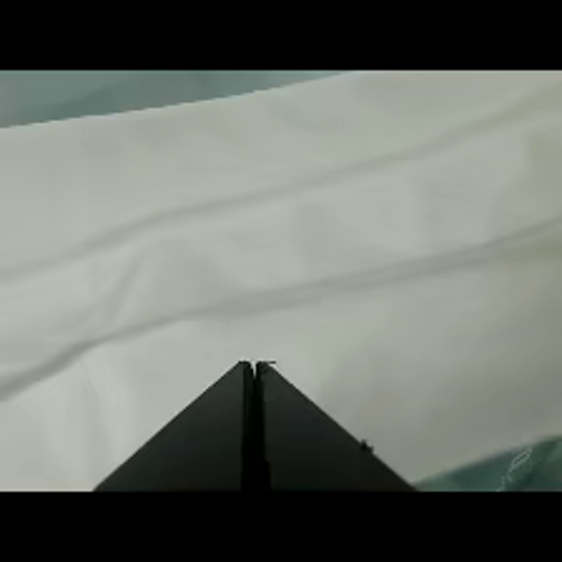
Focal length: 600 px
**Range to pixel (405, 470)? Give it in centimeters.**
about 34.2 cm

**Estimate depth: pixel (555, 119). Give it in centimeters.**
about 41.8 cm

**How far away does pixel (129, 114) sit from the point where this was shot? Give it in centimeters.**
about 26.8 cm

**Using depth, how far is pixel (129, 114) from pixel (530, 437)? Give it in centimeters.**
about 32.4 cm

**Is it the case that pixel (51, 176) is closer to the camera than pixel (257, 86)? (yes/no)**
yes

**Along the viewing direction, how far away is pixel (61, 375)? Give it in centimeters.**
about 25.1 cm

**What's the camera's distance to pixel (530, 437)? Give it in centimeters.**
about 40.0 cm

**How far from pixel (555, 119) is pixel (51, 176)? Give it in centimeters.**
about 34.4 cm

